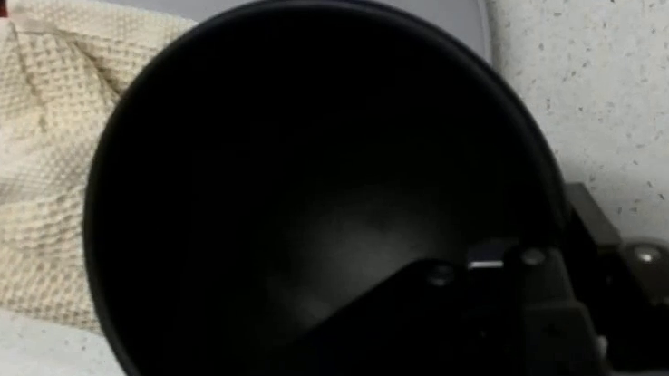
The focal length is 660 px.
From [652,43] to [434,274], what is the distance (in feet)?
0.70

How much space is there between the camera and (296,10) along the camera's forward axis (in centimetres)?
15.5

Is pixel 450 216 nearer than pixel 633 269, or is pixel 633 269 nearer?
pixel 633 269

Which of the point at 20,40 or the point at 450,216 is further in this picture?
the point at 20,40

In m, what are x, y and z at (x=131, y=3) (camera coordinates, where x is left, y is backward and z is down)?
(0.088, -0.308, -0.082)

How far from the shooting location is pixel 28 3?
0.979 feet

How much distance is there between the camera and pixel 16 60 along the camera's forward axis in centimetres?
29.5

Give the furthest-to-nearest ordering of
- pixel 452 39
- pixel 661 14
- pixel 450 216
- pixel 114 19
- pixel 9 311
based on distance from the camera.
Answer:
1. pixel 9 311
2. pixel 114 19
3. pixel 661 14
4. pixel 450 216
5. pixel 452 39

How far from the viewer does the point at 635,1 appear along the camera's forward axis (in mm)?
274

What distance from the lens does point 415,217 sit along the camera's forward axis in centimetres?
19.8

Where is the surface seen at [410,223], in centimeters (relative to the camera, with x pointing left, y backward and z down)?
(-2.3, -19.9, 1.1)

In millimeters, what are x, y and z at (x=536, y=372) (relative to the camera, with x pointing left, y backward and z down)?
(-27, -88, 25)

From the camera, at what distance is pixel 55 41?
0.966 feet

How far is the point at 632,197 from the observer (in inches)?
11.56

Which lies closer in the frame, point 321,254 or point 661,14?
point 321,254

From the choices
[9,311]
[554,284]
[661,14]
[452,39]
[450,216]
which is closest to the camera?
[554,284]

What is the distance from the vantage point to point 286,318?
0.20 metres

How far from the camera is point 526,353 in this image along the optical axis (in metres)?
0.09

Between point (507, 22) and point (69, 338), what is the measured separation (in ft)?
0.86

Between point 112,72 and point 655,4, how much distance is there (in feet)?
0.79

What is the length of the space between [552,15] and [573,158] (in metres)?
0.07

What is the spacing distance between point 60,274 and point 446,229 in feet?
0.68

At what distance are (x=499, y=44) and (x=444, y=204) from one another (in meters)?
0.12
